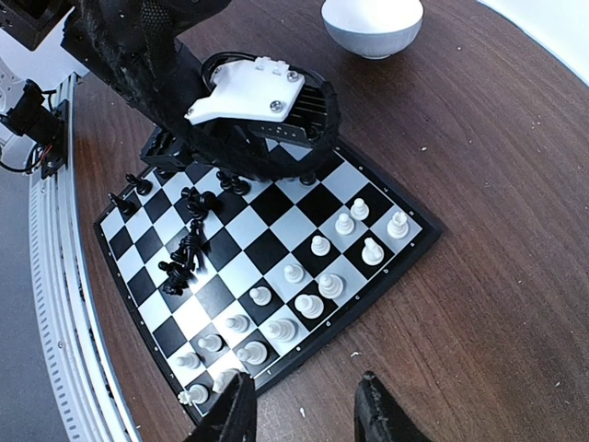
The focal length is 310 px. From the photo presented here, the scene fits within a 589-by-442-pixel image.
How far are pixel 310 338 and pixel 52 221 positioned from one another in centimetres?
43.0

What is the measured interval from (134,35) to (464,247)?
28.8cm

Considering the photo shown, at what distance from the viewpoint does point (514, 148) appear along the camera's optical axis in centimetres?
27.2

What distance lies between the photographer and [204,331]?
260mm

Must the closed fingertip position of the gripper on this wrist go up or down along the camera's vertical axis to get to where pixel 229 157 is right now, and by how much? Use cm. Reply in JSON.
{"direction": "up", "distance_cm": 9.9}

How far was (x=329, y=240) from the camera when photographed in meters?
0.265

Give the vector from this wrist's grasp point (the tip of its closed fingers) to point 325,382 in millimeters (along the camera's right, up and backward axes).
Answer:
(20, -83, -147)

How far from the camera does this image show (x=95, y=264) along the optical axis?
1.103ft

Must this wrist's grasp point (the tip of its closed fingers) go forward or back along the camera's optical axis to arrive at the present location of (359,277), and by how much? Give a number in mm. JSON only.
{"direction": "forward", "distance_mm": 157}

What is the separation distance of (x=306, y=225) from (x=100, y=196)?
301mm

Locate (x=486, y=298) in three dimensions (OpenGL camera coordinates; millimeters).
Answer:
(162, -69, -232)

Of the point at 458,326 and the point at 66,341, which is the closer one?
the point at 458,326

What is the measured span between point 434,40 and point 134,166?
43.8 cm

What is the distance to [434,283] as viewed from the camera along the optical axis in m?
0.248

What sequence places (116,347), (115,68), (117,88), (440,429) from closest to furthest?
1. (115,68)
2. (117,88)
3. (440,429)
4. (116,347)

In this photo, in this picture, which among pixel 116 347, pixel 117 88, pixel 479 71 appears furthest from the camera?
pixel 479 71

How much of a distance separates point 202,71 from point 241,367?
0.233 m

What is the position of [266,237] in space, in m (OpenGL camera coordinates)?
(-0.029, -0.017, -0.279)

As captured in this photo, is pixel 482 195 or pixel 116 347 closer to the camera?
pixel 482 195

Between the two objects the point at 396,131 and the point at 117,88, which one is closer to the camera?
the point at 117,88

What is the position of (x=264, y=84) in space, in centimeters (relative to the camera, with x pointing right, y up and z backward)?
(-2.1, 8.2, -17.8)

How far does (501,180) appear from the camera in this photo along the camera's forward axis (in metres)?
0.264

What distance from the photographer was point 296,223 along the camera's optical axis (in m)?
0.278

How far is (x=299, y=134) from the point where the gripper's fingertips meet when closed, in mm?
134

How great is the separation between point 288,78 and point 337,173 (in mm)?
128

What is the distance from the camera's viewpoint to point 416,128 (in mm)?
304

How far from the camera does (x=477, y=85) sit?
30.8 centimetres
